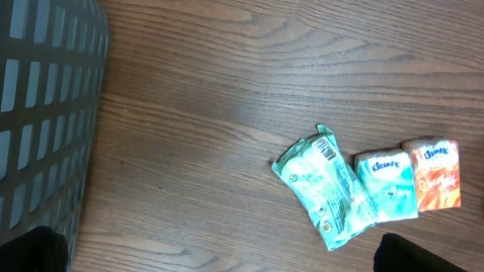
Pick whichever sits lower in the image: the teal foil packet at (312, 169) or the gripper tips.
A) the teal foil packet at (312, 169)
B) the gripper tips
B

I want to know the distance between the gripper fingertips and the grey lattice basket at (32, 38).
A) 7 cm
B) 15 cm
B

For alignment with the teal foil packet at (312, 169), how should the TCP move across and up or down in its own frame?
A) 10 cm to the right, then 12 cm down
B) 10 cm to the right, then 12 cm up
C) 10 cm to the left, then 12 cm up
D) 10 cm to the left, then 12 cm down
A

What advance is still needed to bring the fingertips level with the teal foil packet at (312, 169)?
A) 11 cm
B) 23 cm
B

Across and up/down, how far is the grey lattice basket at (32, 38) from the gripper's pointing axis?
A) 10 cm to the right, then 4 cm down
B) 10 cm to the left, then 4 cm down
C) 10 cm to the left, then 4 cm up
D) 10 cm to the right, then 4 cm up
C

